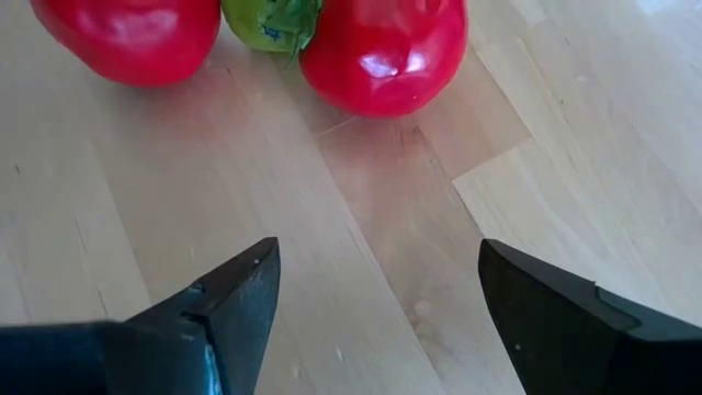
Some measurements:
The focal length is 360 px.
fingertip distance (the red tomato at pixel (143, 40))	0.119m
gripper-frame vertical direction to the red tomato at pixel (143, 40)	up
